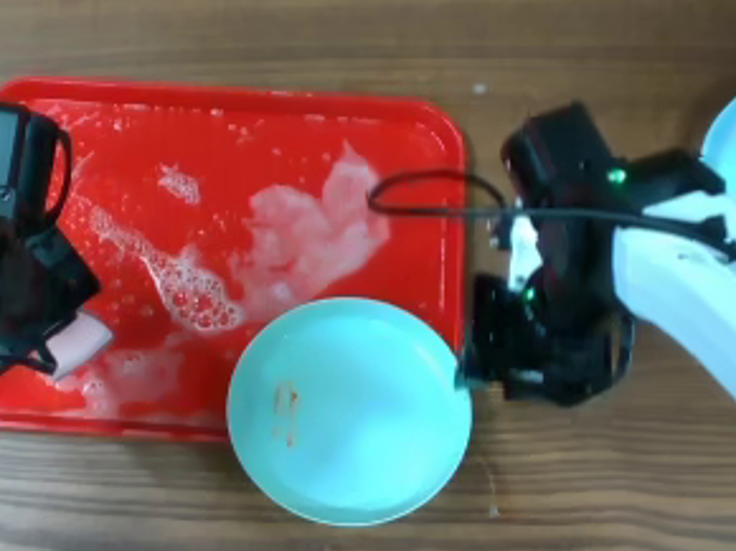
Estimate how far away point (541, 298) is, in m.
0.737
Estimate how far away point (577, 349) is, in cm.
74.6
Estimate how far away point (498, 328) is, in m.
0.772
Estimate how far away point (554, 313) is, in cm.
72.5
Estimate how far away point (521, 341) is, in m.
0.761
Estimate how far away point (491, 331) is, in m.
0.769
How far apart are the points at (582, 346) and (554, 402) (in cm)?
6.9
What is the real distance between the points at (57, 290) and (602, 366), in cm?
36.6
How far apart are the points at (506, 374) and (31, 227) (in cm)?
32.6
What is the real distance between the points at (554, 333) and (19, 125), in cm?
35.3
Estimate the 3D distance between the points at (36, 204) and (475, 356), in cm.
29.9
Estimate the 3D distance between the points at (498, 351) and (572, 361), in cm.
5.1
